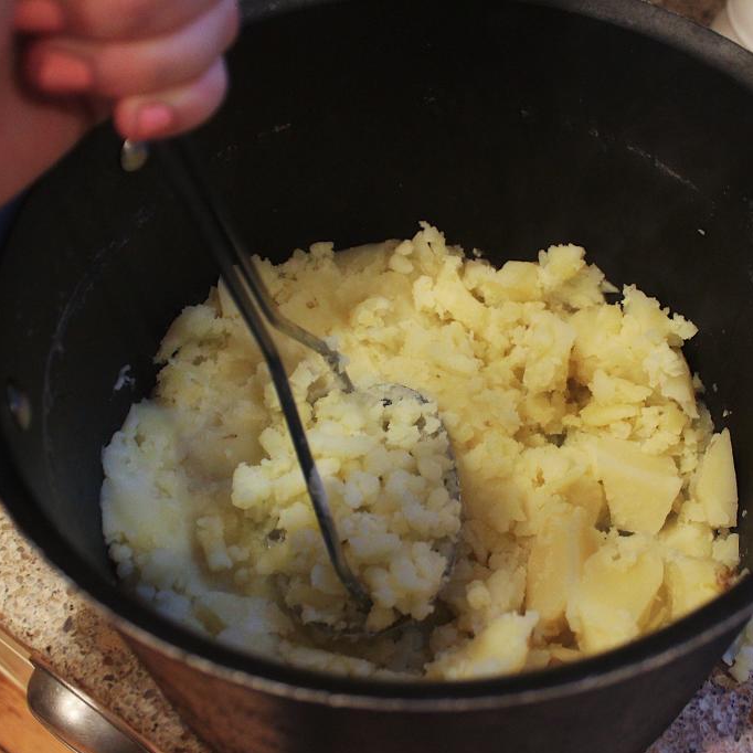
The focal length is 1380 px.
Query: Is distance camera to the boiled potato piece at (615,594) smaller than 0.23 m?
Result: No.
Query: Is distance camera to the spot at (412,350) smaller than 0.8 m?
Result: Yes.
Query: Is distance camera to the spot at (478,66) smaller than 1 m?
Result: Yes.
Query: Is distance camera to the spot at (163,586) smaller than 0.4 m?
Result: No.
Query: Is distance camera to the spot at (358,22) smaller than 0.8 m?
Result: Yes.
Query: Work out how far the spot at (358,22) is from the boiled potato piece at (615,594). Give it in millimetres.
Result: 234
